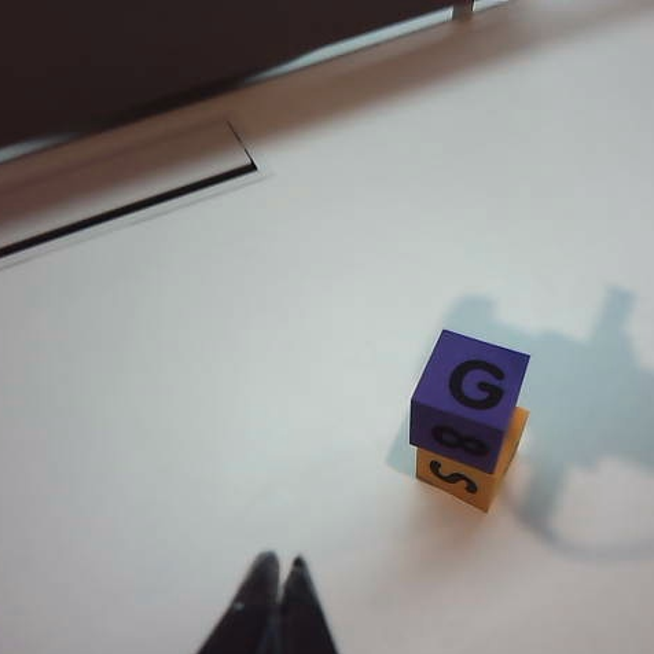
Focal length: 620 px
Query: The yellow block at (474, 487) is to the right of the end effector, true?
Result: Yes
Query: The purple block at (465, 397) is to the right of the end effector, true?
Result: Yes
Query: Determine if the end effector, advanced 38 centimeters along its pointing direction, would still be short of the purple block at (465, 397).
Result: No
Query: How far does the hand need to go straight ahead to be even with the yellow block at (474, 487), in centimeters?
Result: 21.9
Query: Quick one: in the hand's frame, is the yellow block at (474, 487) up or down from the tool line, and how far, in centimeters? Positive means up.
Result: -18.4
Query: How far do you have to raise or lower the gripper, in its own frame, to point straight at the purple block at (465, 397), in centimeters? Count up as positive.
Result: -11.0
